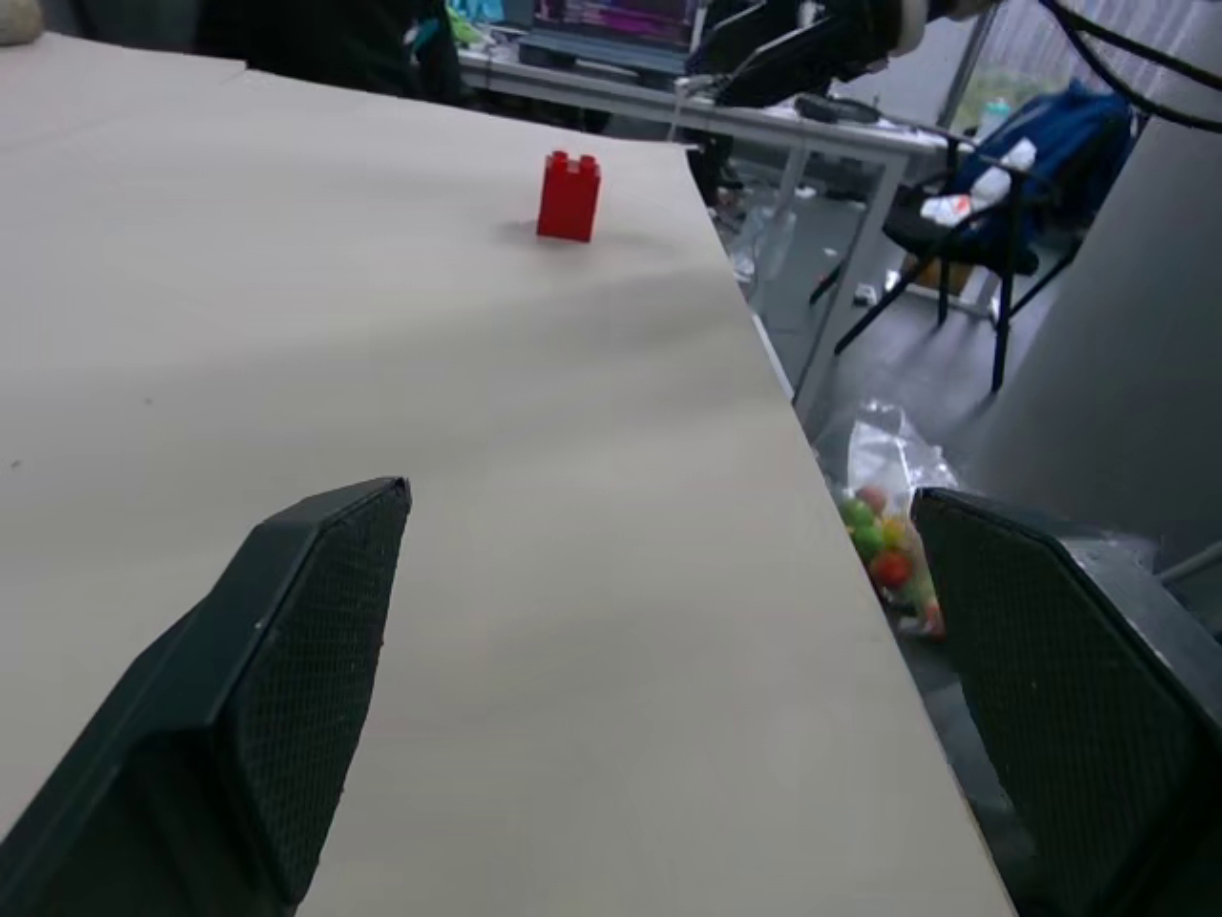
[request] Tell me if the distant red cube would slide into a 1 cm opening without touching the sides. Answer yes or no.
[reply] no
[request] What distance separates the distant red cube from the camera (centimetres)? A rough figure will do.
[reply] 37 cm
